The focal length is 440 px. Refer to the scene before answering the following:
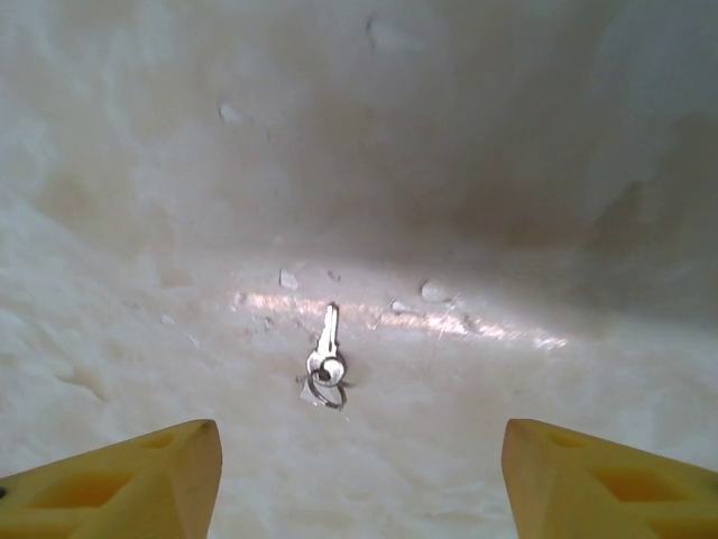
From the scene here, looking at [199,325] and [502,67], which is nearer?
[502,67]

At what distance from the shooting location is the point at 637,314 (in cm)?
12.0

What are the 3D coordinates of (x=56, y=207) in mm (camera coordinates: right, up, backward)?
(-113, 25, -164)

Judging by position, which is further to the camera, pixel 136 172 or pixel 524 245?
pixel 136 172

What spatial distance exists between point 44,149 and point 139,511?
5.84 inches

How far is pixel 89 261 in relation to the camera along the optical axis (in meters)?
0.167

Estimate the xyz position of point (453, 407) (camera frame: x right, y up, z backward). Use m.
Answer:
(0.031, -0.043, -0.144)

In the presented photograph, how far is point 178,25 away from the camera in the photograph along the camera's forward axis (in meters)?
0.130

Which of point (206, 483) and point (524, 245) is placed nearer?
point (206, 483)

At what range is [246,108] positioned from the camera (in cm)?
13.2

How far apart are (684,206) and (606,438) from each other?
2.81 inches

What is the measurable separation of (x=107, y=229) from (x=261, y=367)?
76 mm

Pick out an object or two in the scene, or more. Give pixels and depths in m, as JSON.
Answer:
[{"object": "counter", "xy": [505, 168], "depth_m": 0.118}, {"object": "key", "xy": [324, 352], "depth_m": 0.150}]

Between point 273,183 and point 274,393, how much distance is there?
7.7 cm

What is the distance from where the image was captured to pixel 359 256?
13.7 cm

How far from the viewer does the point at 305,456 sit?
168mm

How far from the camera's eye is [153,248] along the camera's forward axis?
157 millimetres

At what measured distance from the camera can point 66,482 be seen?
6.8 cm
